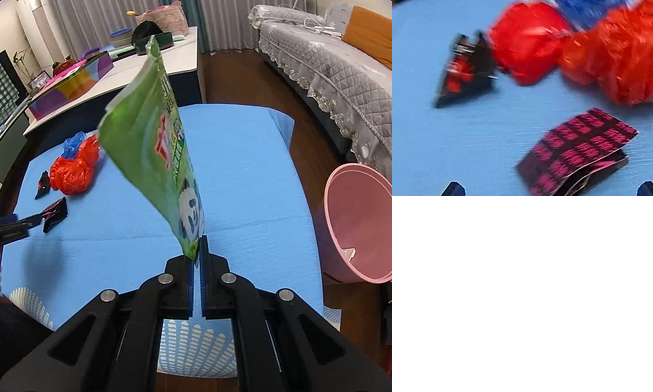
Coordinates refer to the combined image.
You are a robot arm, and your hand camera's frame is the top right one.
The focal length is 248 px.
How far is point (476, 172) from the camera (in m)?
0.182
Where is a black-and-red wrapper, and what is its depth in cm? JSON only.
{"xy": [467, 69], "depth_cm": 20.1}
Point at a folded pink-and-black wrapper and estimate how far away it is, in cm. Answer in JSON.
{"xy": [576, 161], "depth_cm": 14.2}
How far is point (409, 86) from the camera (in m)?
0.225
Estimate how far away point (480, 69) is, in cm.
20.1
